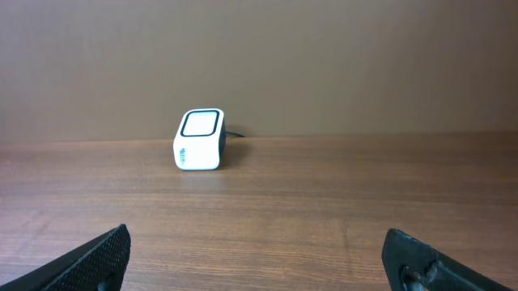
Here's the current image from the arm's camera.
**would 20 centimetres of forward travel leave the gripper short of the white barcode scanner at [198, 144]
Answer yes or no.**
yes

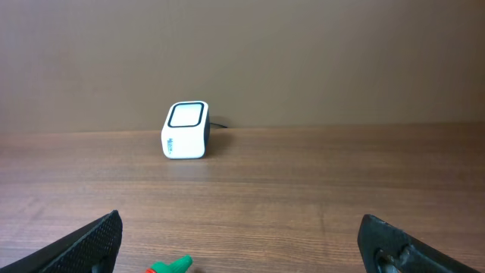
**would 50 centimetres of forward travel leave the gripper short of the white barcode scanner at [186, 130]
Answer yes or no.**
no

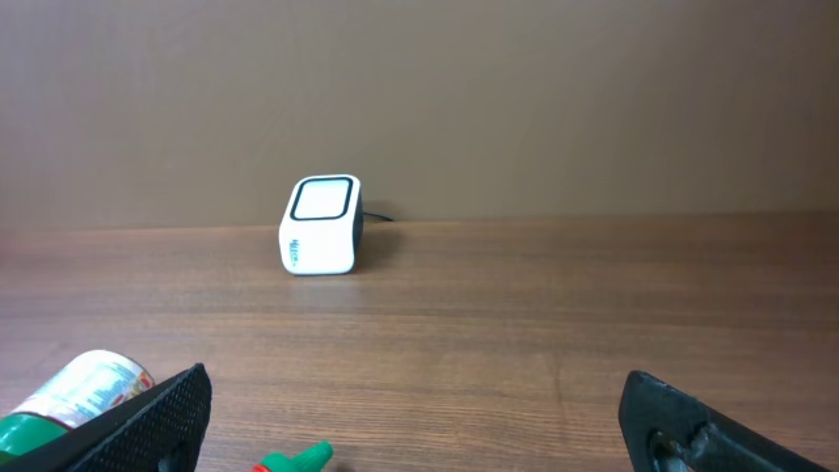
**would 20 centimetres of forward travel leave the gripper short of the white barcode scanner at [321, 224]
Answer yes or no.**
yes

